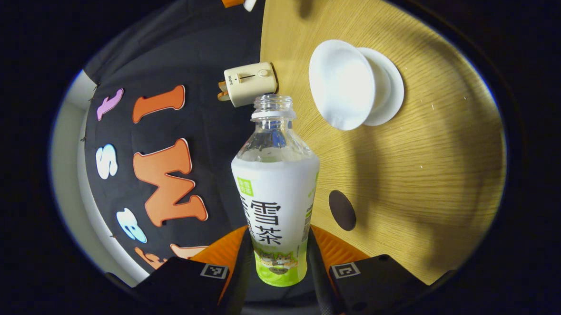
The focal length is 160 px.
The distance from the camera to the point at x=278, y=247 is 3.6 in.
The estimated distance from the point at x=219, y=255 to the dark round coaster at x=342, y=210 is 8.6 in.
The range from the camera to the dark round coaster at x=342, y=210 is 9.2 in.
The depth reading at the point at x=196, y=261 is 2.4 in.
